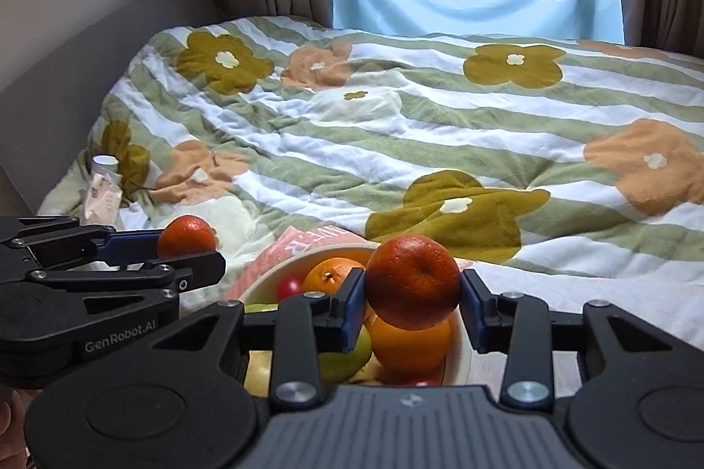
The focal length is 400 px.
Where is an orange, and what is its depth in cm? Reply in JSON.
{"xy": [412, 287], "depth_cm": 12.4}
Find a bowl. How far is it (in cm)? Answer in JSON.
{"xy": [262, 292], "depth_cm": 32.1}
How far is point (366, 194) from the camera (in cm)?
73.8
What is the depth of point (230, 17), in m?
1.439
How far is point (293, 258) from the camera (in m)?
0.338
